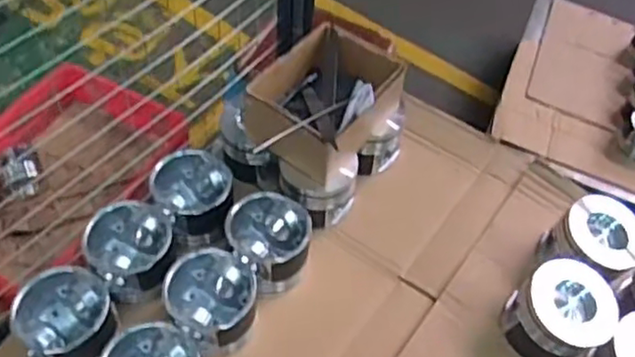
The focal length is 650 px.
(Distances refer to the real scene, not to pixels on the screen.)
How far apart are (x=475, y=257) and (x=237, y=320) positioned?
37.6 centimetres

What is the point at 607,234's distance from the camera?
92.6 centimetres

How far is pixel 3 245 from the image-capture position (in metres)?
1.586

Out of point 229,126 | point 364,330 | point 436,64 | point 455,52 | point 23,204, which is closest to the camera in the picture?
point 364,330

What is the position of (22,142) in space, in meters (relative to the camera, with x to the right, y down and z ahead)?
(-0.741, -0.091, 1.641)

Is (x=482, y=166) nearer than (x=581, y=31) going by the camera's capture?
Yes

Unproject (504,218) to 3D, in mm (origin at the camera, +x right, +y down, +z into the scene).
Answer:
(289, 61, 1010)

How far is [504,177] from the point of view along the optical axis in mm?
1063

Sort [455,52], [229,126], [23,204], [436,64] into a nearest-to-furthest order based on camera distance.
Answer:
[229,126], [23,204], [436,64], [455,52]

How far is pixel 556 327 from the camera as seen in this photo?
0.828m

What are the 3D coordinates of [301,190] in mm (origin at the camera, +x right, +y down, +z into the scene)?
(-24, 17, 936)

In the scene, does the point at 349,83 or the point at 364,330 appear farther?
the point at 349,83

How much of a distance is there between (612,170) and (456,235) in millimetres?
921

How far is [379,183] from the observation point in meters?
1.047

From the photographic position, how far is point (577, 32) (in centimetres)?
205.5

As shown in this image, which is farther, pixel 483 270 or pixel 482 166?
pixel 482 166

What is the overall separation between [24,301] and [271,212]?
13.04 inches

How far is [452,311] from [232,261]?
31.3cm

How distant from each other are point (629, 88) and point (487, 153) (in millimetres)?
961

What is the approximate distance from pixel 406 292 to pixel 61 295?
1.512 feet

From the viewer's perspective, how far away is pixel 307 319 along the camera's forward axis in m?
0.893

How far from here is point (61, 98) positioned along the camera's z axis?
178.4 centimetres

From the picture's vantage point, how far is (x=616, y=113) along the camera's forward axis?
1773 mm
